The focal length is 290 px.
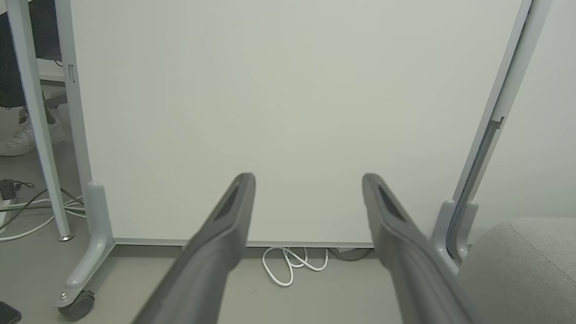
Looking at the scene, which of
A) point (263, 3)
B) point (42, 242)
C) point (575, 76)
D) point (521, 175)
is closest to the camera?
point (263, 3)

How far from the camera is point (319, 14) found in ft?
1.987

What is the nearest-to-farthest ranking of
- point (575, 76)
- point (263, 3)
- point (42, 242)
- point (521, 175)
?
1. point (263, 3)
2. point (575, 76)
3. point (521, 175)
4. point (42, 242)

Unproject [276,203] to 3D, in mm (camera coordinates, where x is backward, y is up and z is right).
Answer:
(-787, -112, -29)

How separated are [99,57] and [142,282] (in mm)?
552

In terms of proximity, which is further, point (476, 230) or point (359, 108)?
point (476, 230)

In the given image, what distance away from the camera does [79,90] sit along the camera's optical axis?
650 mm

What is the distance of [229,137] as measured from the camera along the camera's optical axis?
0.705m

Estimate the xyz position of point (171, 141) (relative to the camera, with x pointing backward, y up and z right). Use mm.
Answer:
(-705, 48, -272)

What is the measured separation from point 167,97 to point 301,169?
355 mm

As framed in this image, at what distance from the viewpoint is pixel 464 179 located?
0.789 metres

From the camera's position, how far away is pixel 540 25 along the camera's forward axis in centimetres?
61.9

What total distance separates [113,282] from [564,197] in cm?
137.2

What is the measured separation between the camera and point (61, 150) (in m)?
1.526

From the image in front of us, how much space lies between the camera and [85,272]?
2.283 feet

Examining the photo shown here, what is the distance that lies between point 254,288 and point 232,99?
1.619 feet

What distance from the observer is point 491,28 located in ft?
2.045

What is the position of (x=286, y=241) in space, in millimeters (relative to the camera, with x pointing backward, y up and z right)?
(-839, -231, -2)

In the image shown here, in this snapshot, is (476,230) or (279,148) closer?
(279,148)

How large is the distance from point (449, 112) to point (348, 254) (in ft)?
1.719

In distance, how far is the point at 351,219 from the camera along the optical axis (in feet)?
2.698

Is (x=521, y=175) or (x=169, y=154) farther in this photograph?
(x=521, y=175)

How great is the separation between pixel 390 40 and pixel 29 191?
1354 mm
